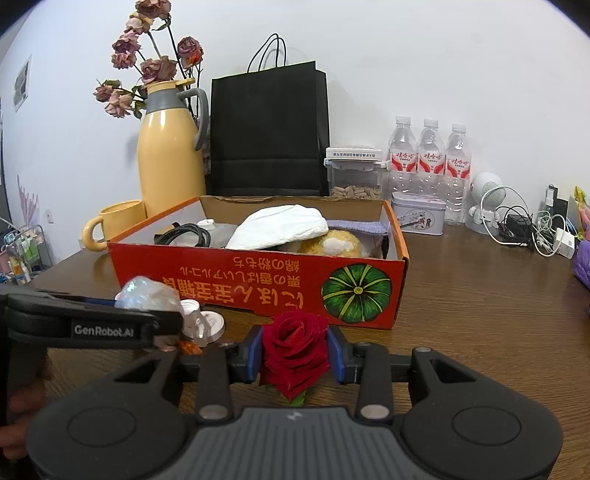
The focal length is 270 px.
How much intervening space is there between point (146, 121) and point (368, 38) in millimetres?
507

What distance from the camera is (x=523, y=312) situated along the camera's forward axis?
0.23m

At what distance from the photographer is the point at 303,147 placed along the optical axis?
494 millimetres

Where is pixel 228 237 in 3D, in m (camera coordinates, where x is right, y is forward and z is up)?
(-0.093, 0.374, 0.040)

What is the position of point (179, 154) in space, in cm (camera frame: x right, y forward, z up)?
(-21.5, 44.9, 20.8)

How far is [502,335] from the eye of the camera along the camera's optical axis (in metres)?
0.21

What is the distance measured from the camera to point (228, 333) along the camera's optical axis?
0.24m

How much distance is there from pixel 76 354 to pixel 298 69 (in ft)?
1.84

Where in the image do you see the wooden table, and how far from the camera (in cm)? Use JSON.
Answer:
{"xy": [479, 295], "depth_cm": 27.6}

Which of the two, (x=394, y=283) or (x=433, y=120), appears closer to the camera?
(x=394, y=283)

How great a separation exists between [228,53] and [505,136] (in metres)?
0.71

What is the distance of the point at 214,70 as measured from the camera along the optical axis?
566mm

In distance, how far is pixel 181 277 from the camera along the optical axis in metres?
0.26

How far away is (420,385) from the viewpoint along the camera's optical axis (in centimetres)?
7.1

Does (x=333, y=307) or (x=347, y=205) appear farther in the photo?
(x=347, y=205)

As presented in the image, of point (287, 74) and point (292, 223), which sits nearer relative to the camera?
point (292, 223)

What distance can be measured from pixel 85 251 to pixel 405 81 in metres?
0.78

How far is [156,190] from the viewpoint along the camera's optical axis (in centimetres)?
46.0
